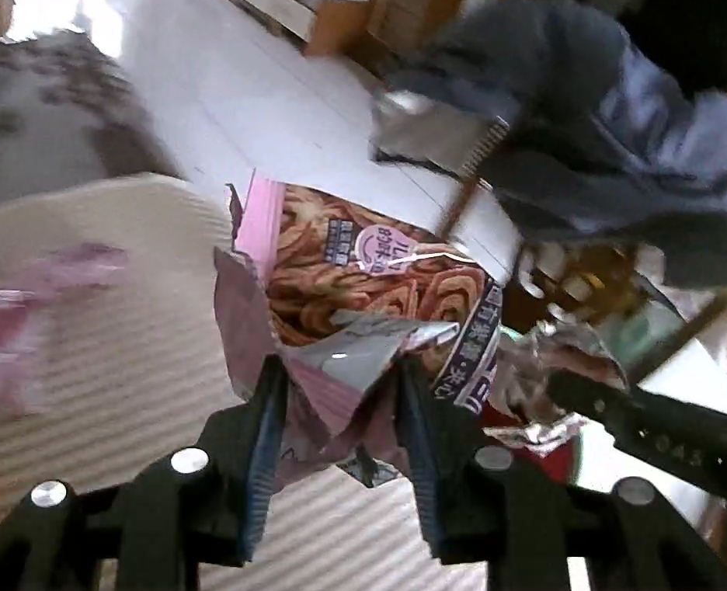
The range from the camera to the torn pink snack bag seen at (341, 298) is 13.0 centimeters.
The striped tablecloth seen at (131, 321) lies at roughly 29.0 centimeters from the camera.
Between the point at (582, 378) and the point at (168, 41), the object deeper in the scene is the point at (168, 41).
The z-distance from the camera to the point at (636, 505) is 6.6 centimeters.
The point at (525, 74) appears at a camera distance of 50.1 centimeters.
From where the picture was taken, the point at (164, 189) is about 37.2 centimeters away.
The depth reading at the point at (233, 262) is 13.2 centimeters.
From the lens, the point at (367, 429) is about 12.4 centimeters away.
